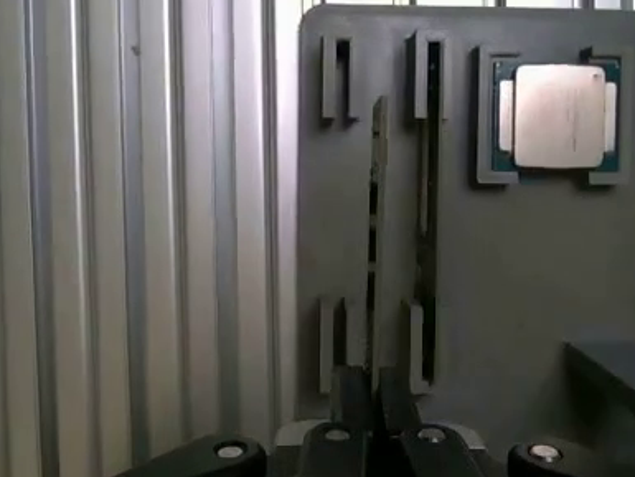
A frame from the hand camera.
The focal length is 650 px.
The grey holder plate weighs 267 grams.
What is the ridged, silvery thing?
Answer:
A corrugated panel
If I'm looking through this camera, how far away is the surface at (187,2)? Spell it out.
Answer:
Twenty-seven centimetres.
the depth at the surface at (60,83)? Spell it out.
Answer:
Twenty-seven centimetres.
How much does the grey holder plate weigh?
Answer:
The grey holder plate weighs 267 grams.
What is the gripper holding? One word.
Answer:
RAM
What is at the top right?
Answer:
A computer processor
